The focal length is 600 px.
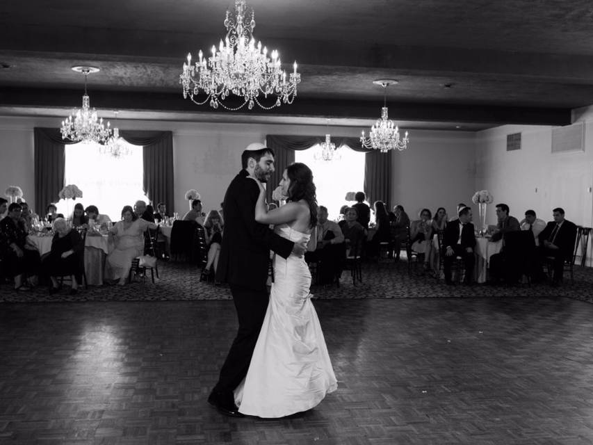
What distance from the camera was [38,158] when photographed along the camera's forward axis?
1504cm

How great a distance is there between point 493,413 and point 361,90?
8.10 m

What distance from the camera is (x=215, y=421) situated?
3551 millimetres

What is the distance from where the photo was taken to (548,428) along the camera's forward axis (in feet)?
11.5

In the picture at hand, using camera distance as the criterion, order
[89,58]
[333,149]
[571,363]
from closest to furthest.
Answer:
[571,363] < [89,58] < [333,149]

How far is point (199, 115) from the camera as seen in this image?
13.8 meters

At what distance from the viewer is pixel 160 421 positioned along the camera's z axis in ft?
11.6

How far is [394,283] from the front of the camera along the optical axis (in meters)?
9.47

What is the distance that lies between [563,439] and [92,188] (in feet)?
46.2

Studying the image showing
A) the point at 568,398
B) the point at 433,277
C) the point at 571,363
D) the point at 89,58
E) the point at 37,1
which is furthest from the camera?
the point at 433,277

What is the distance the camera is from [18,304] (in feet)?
23.9

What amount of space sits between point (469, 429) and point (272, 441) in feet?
3.77

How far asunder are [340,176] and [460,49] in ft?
29.2

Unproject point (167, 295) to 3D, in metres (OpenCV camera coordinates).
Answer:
(-1.72, 0.98, 8.03)

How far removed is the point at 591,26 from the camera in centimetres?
680

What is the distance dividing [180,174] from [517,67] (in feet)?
32.2

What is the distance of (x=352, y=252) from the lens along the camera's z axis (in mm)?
9238

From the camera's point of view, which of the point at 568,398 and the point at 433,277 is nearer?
the point at 568,398

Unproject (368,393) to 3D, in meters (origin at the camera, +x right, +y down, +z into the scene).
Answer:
(0.49, 1.17, 4.12)

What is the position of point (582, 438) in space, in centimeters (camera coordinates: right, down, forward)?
(159, 120, 337)

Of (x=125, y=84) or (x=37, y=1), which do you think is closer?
(x=37, y=1)

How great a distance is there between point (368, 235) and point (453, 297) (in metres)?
4.79

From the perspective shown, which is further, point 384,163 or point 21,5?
point 384,163
